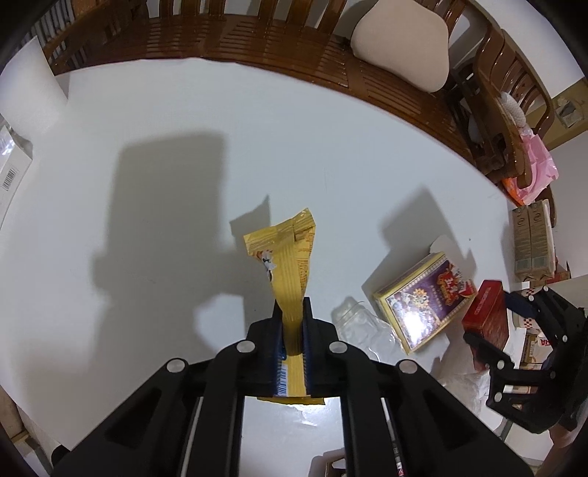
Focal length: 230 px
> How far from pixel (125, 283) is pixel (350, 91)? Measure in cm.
68.3 centimeters
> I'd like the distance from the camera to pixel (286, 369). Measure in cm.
10.1 centimeters
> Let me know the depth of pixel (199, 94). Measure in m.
0.172 meters
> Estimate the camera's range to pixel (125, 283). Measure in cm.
13.1 centimeters
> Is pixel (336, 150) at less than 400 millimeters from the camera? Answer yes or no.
yes
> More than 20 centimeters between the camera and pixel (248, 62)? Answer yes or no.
yes
